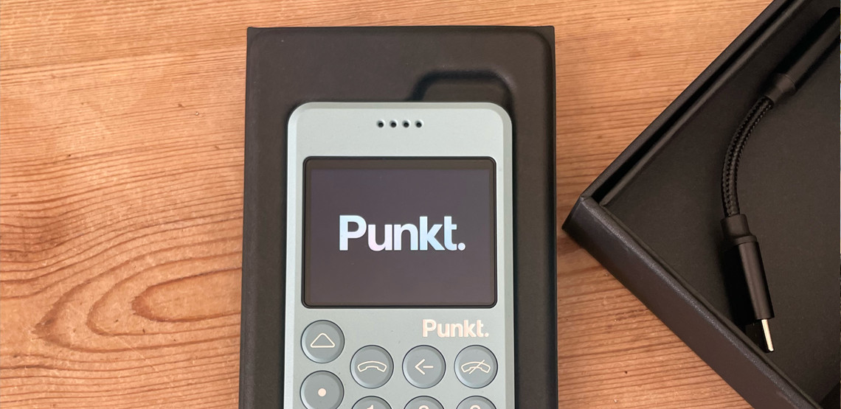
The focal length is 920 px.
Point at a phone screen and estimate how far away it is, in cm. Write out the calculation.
Pixel: (398, 232)
Edge pixels: (305, 232), (494, 232)
Apparent size = 494 - 305 = 189 px
Actual size ≈ 4.3 cm
Distance = focal length × actual size / apparent size = 920 × 4.3 / 189 = 20.9 cm
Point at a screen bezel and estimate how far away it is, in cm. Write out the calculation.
Pixel: (397, 164)
Edge pixels: (302, 215), (496, 208)
Apparent size = √((496 - 302)² + (215 - 208)²) = 194 px
Actual size ≈ 4.4 cm
Distance = focal length × actual size / apparent size = 920 × 4.4 / 194 = 20.9 cm
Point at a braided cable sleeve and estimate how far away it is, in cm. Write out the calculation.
Pixel: (738, 155)
Edge pixels: (725, 215), (759, 98)
Apparent size = √((759 - 725)² + (215 - 98)²) = 122 px
Actual size ≈ 2.8 cm
Distance = focal length × actual size / apparent size = 920 × 2.8 / 122 = 21.1 cm
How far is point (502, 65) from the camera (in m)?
0.22
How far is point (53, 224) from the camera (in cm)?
22.4
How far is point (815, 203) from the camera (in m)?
0.21
